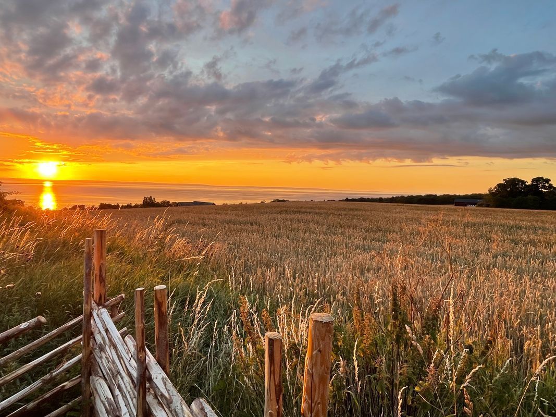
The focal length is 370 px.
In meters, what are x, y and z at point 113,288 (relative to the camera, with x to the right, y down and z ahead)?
(-2.15, 1.05, 4.83)

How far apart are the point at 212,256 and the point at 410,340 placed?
5802 millimetres

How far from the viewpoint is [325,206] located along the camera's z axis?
35062mm

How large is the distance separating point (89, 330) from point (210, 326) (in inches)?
64.1

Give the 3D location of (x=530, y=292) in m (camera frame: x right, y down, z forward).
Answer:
(3.92, 1.30, 5.73)

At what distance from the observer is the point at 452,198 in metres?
74.2

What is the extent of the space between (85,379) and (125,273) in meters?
2.25

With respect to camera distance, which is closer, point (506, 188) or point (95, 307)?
point (95, 307)

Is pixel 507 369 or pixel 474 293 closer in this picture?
pixel 507 369

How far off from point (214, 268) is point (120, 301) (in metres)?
3.66

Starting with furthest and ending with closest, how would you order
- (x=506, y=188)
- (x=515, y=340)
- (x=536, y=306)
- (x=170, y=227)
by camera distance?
(x=506, y=188), (x=170, y=227), (x=536, y=306), (x=515, y=340)

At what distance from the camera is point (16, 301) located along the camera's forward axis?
160 inches

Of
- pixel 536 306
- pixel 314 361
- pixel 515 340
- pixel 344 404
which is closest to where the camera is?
pixel 314 361

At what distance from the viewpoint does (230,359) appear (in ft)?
12.1

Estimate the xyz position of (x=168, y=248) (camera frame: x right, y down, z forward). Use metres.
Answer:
(-2.33, 0.86, 7.83)

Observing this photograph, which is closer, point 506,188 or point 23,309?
point 23,309

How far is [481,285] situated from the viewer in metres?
5.90

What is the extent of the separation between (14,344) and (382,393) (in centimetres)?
342

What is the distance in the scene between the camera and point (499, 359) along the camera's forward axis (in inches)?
114

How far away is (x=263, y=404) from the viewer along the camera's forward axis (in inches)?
111

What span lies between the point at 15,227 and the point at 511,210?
1701 inches

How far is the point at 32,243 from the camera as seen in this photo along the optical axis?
19.4 ft

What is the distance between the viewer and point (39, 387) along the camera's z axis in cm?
300
